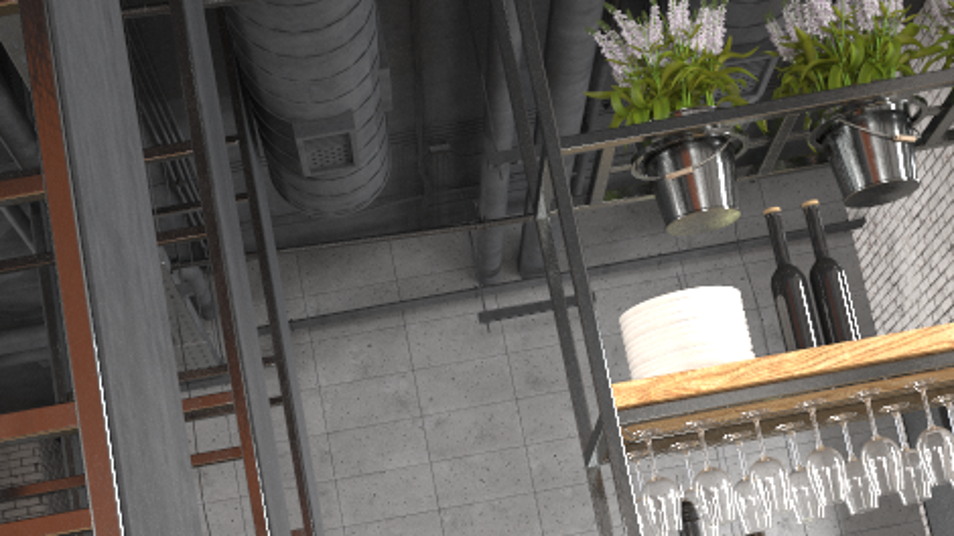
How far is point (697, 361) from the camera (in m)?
4.845
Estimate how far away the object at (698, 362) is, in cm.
486.1
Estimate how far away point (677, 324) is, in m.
4.865
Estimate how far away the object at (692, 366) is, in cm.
485.8
